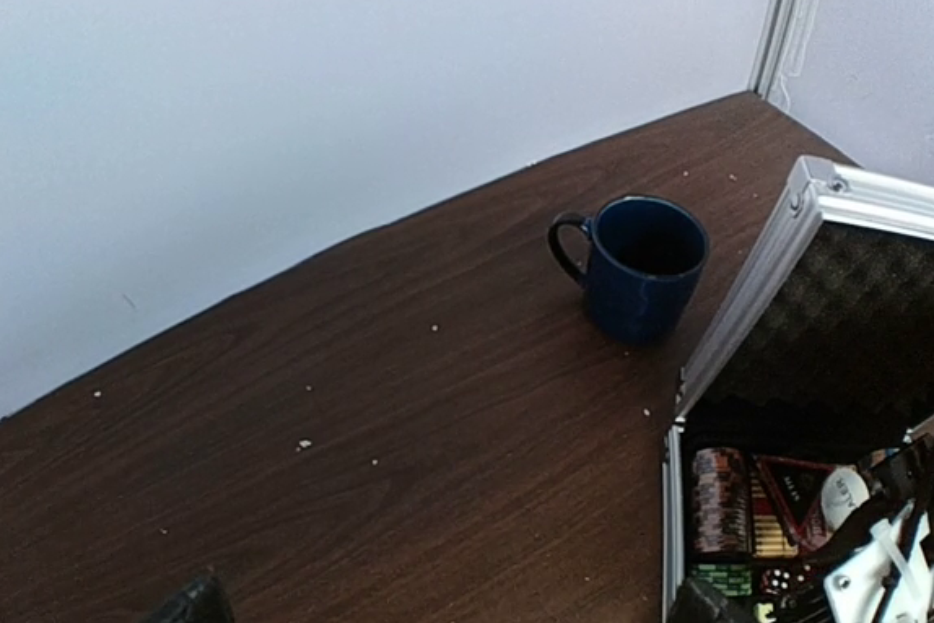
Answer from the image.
**Please report the left/right offset of the lid at (x=820, y=318) from the gripper. Measure in cm. Roughly is fine.**
Right: 19 centimetres.

**After a 35 centimetres push forward along its pointing axis, is the end effector still shy of the lid at (x=820, y=318)? Write 1 for yes and 0 for no.**
0

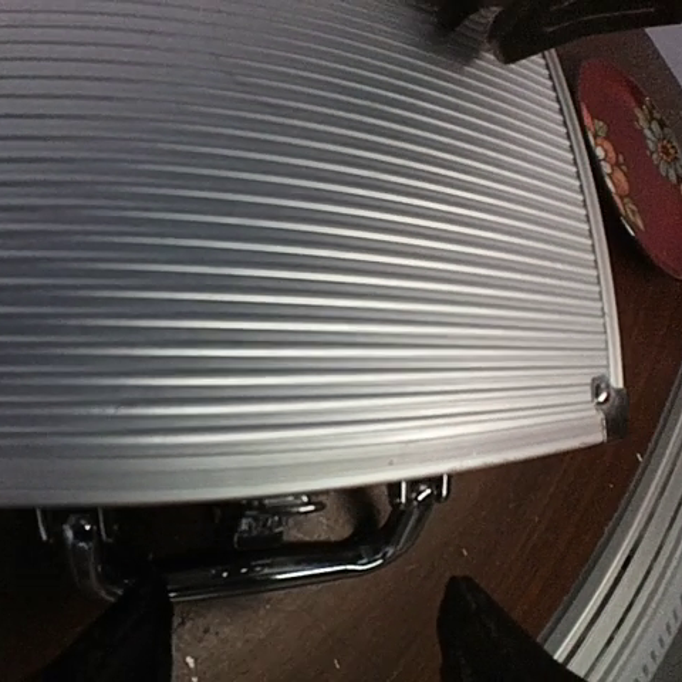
**Please report the left/right offset of the metal rail at (x=658, y=540) from the gripper. Measure in cm. Roughly is fine.**
Right: 22 centimetres.

**After a 5 centimetres push forward along its pointing axis, is the end effector still shy of the metal rail at (x=658, y=540)? Write 1 for yes and 0 for no.**
1

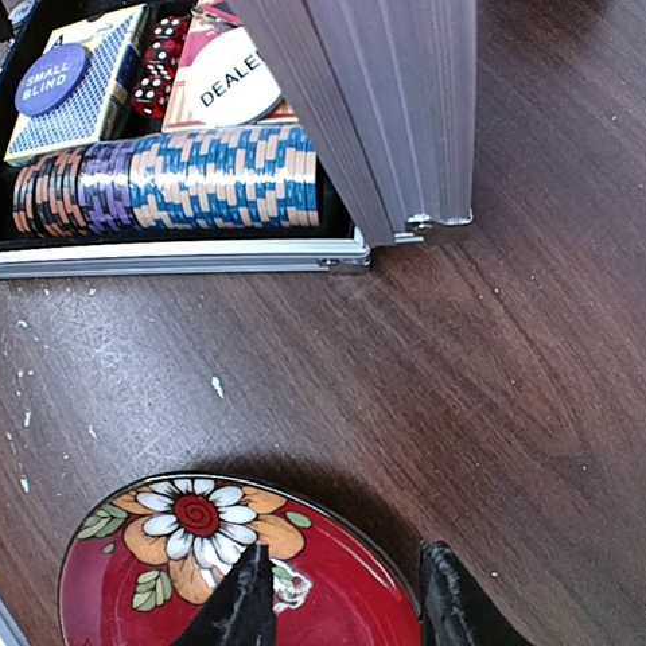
**Please report the left/right offset of the blue card deck box at (x=92, y=92) from the gripper. Measure in cm. Roughly is fine.**
Left: 12 centimetres.

**After a 8 centimetres push forward along its pointing axis, is the end effector still shy of the blue card deck box at (x=92, y=92)? Write 1 for yes and 0 for no.**
1

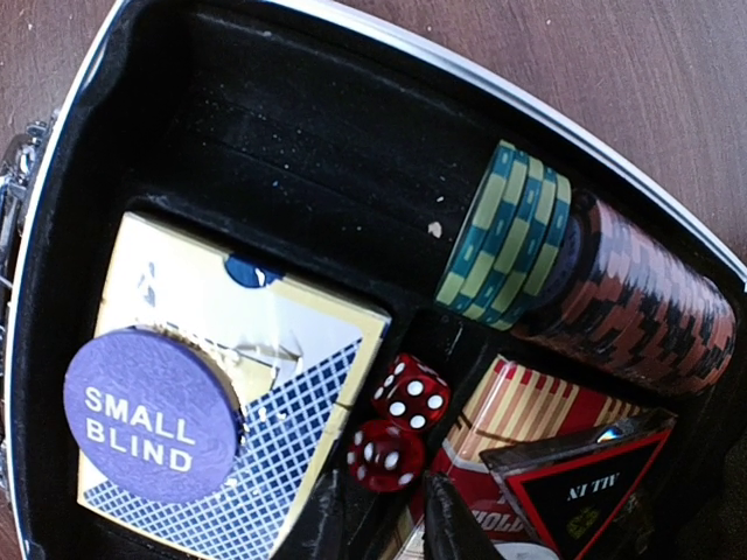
**Please report the left/right offset of the packed chips at (x=654, y=309) from the gripper. Measure in cm. Roughly is fine.**
Right: 6 centimetres.

